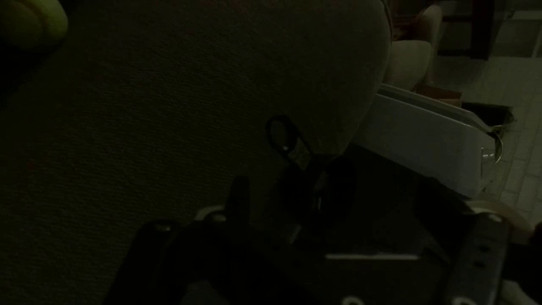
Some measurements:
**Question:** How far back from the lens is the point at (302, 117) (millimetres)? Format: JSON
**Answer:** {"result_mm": 299}

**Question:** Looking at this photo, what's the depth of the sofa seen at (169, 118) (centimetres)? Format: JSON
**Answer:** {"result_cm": 24.5}

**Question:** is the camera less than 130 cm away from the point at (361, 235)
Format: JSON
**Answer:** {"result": true}

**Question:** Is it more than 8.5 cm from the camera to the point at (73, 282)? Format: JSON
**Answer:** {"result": true}

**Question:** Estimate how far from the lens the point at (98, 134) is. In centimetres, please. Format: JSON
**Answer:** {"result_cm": 23.7}

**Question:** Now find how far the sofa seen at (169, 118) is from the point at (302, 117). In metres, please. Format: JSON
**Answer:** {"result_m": 0.123}

